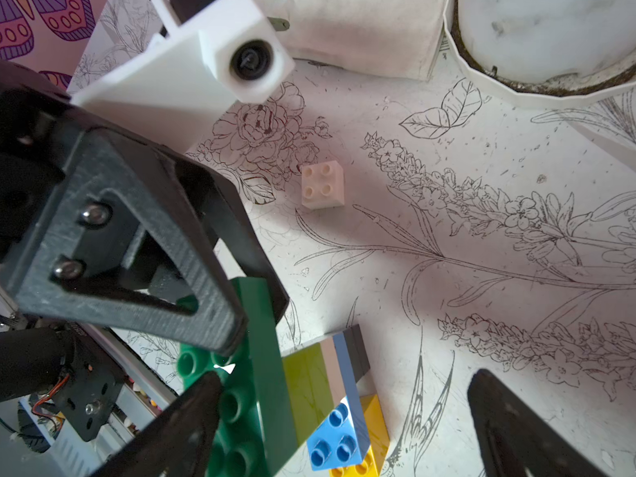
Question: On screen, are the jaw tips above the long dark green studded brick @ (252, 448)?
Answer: Yes

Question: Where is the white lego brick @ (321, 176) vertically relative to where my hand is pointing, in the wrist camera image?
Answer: Up 2.2 cm

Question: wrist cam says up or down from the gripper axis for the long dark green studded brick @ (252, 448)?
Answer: Down

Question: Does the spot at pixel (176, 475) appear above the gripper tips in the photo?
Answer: No

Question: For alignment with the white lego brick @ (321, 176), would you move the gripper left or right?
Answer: Left

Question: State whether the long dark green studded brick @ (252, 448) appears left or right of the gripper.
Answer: Left

